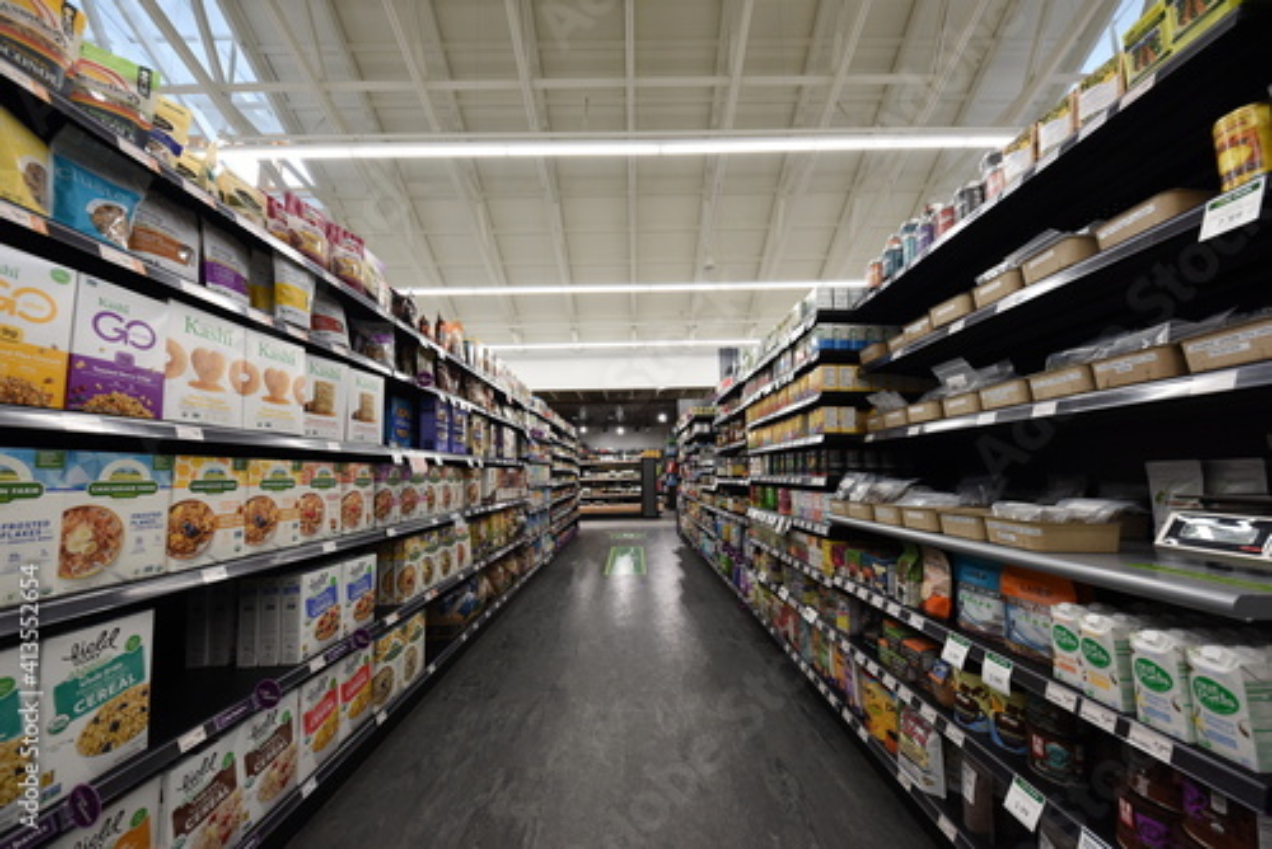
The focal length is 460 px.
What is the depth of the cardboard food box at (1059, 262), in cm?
133.1
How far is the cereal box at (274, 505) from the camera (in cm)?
168.8
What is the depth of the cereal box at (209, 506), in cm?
142.0
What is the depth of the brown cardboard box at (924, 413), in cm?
192.4
